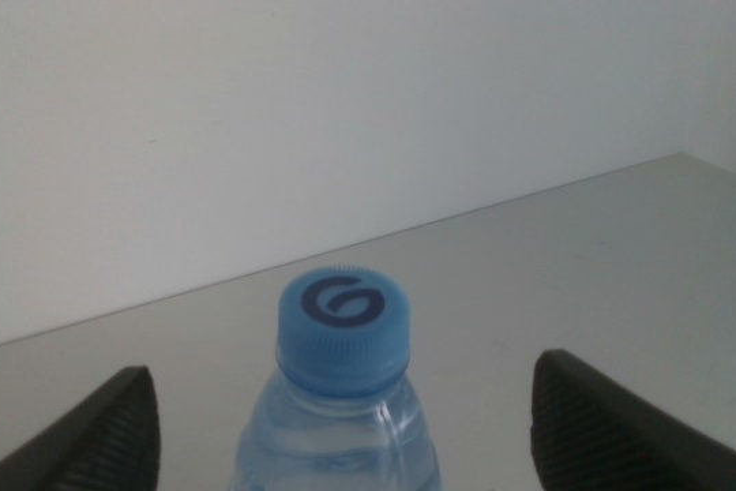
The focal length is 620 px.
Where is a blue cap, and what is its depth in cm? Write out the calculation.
Position in the image: (345, 308)
Opposite edges: (278, 332), (408, 332)
Apparent size = 408 - 278 = 130 px
Physical size ≈ 8.2 cm
Distance = focal length · physical size / apparent size = 620 · 8.2 / 130 = 39.1 cm
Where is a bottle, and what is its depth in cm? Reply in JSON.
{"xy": [342, 389], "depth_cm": 34.7}
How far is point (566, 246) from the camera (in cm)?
50.0
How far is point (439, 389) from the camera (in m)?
0.352
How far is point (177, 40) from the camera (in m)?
0.331
